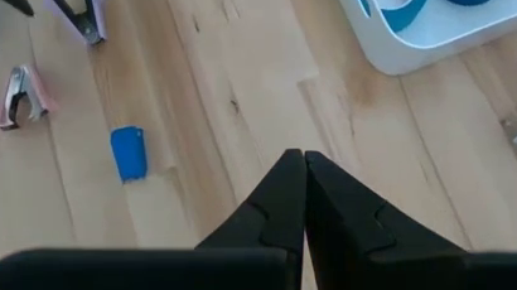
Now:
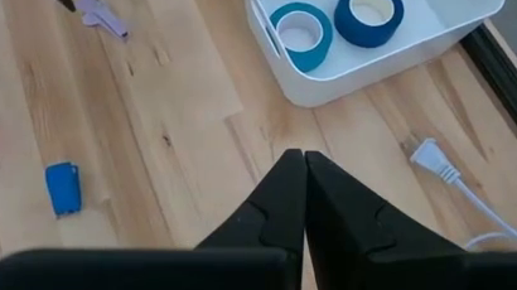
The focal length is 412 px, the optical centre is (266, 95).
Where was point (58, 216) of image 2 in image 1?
[124, 182]
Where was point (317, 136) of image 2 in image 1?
[402, 108]
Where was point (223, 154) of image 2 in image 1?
[297, 123]
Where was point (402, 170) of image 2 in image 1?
[502, 154]
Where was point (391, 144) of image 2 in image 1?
[490, 121]
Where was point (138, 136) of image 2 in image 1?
[204, 100]
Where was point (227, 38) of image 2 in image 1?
out of view
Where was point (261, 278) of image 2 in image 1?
on the gripper
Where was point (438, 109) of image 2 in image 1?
out of view
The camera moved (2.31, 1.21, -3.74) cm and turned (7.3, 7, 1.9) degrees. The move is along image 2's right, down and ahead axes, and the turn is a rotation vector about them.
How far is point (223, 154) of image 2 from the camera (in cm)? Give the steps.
In image 1: (297, 123)
Lens distortion: small
Corrected for the turn = (297, 123) rotated by (-7.3, -7, -1.9) degrees = (248, 176)
Shift in x = 248 - 223 = 25 px
Pixels from centre = 248 - 266 = -18 px
Depth = (focal length × move right - pixels from centre × move ahead) / shift = (412 × 2.31 - (-18) × (-3.74)) / 25 = (951.72 - 67.32) / 25 = 884.4 / 25 = 35.4 cm
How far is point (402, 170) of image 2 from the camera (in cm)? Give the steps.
In image 1: (502, 154)
Lens distortion: small
Corrected for the turn = (502, 154) rotated by (-7.3, -7, -1.9) degrees = (447, 197)
Shift in x = 447 - 402 = 45 px
Pixels from centre = 447 - 266 = 181 px
Depth = (focal length × move right - pixels from centre × move ahead) / shift = (412 × 2.31 - 181 × (-3.74)) / 45 = (951.72 - (-676.94)) / 45 = 1628.66 / 45 = 36.2 cm
